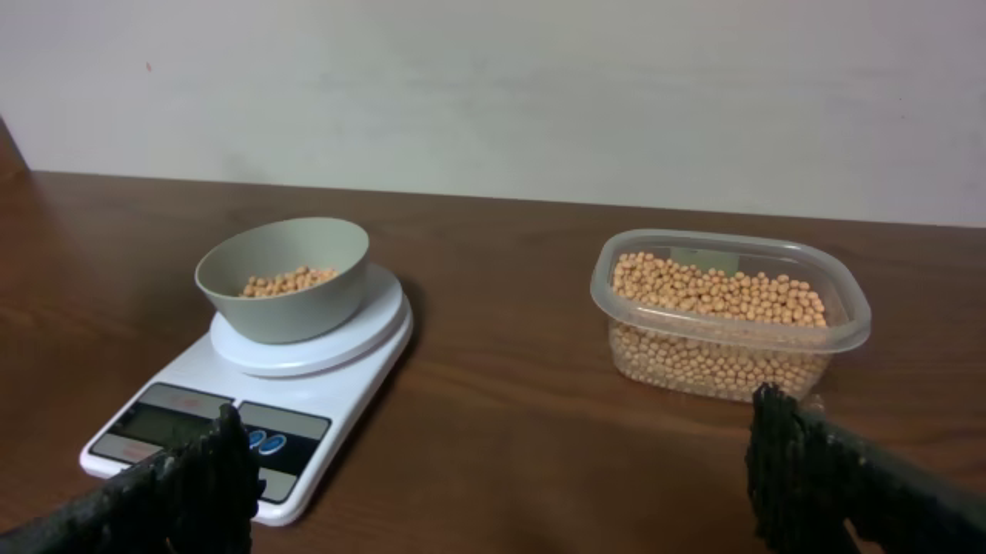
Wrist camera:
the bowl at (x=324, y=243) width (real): 11cm.
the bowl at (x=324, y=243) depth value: 41cm.
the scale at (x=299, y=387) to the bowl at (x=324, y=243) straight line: 13cm.
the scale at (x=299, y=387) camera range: 33cm.
